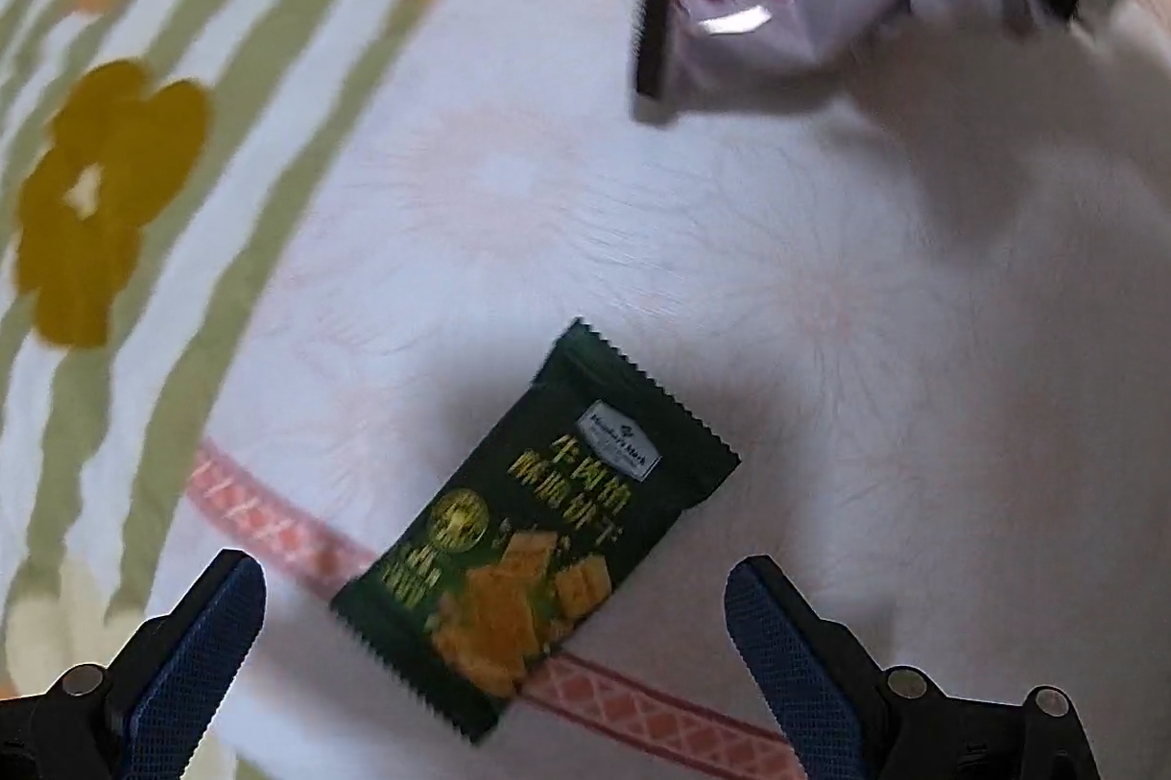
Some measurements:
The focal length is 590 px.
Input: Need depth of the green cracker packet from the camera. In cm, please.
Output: 14.0
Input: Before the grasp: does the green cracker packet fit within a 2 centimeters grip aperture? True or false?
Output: false
